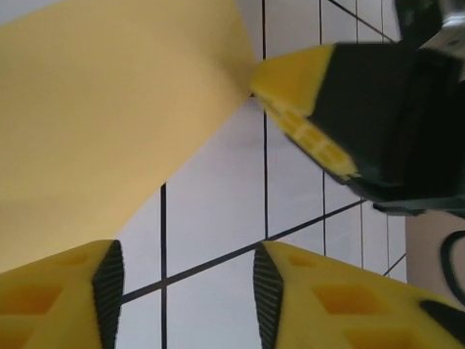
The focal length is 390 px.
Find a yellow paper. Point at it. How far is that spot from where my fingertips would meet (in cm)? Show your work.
Where the fingertips would meet: at (188, 258), depth ≈ 9.4 cm
Yellow paper: at (24, 139), depth ≈ 14.1 cm
Ahead = object depth - fingertip depth = 14.1 - 9.4 = 4.7 cm
Right of the fingertips ≈ -5.9 cm
Down from the fingertips ≈ -2.6 cm
Distance = √(ahead² + right² + down²) = √(4.7² + (-5.9)² + (-2.6)²) = 8.0 cm
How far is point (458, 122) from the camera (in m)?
0.146
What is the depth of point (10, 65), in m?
0.138
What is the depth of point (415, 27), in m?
0.203
